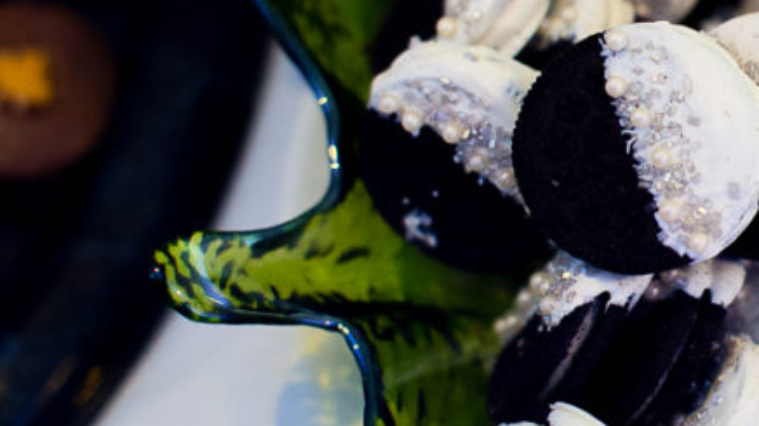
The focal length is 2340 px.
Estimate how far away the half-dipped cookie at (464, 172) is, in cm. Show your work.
Edge pixels: (454, 42), (454, 266)
True size ~ 4.3 cm
Size in the image = 266 - 42 = 224 px
Distance from the camera = focal length * true size / size in the image = 2340 * 4.3 / 224 = 44.9 cm
